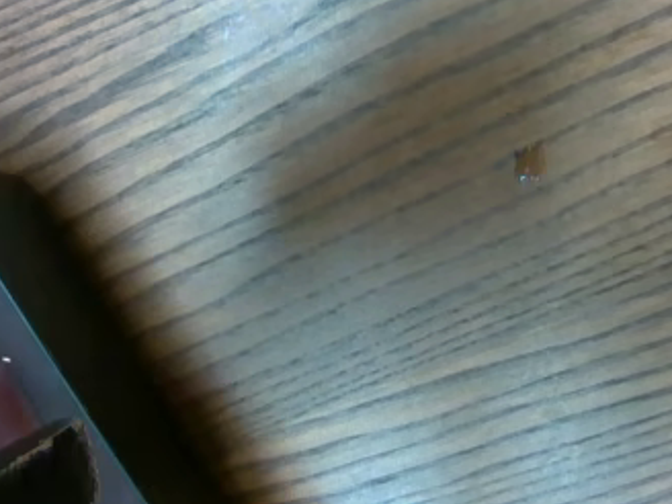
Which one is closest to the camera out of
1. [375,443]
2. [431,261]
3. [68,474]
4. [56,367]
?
[68,474]

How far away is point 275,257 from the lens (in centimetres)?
19.9

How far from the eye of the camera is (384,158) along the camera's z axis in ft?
0.612

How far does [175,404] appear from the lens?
219mm

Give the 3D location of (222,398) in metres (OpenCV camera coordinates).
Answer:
(-0.035, 0.046, 0.217)

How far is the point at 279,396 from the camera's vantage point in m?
0.215

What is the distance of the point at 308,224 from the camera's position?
0.195m

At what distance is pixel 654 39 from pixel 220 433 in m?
0.176

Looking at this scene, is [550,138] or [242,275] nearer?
[550,138]

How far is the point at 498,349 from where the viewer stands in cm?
20.4

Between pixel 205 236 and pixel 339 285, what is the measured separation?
0.136 ft

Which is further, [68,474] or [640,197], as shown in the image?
[640,197]

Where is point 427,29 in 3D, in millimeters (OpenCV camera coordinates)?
(25, -60, 173)

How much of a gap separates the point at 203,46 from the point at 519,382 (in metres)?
0.137

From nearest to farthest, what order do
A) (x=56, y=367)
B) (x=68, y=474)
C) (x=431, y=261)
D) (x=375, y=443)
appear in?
(x=68, y=474)
(x=56, y=367)
(x=431, y=261)
(x=375, y=443)

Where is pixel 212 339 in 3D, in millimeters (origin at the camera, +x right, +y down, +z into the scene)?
(-37, 26, 210)

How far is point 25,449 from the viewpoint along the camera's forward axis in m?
0.087

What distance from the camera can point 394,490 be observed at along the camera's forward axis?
0.735 feet

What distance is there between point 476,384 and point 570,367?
3.0 centimetres

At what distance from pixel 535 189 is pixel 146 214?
112mm

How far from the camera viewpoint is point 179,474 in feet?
0.678

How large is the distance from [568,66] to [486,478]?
0.134m
